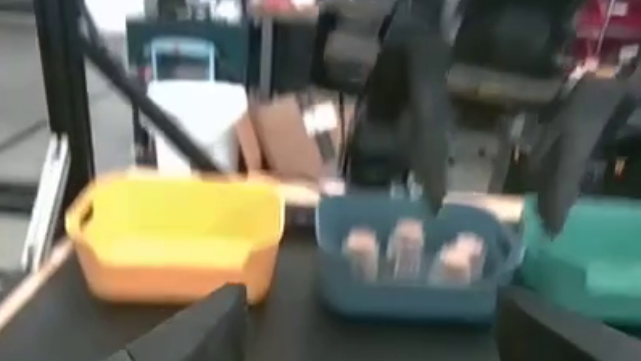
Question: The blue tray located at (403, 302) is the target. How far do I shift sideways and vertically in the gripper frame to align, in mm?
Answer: Right 69 mm, down 202 mm.

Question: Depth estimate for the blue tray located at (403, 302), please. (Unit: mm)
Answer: 509 mm.

